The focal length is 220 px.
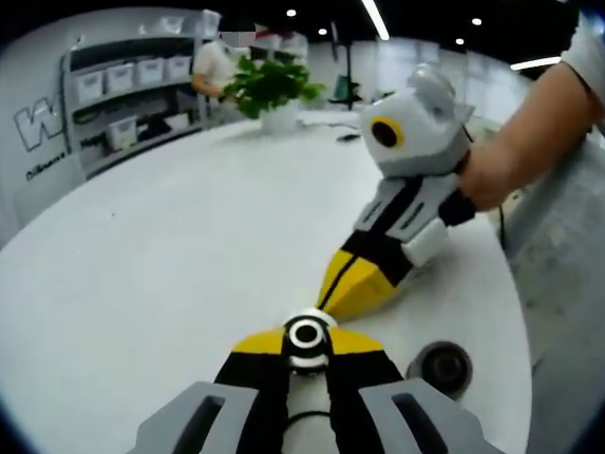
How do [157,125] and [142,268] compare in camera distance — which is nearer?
[142,268]

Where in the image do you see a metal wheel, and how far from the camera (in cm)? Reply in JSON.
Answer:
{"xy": [306, 334], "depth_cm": 12.5}

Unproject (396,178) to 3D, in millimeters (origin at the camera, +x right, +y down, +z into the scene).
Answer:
(78, -40, 171)

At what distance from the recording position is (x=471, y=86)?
3.092 meters

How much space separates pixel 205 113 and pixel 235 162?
212.2 cm

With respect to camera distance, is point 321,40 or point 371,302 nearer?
point 371,302

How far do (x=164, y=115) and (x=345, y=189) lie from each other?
282.4 centimetres

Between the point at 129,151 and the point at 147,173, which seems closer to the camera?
the point at 147,173

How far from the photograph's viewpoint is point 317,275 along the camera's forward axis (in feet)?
0.619

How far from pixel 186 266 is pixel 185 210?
5.20 inches

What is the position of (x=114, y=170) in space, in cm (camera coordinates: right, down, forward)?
(-73.5, -22.1, 63.1)

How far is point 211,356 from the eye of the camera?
0.124 metres

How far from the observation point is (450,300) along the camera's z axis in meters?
0.152

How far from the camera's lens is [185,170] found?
476 mm

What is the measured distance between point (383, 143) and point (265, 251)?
145 mm

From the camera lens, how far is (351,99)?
1.794m

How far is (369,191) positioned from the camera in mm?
325

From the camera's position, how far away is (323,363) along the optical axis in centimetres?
10.9
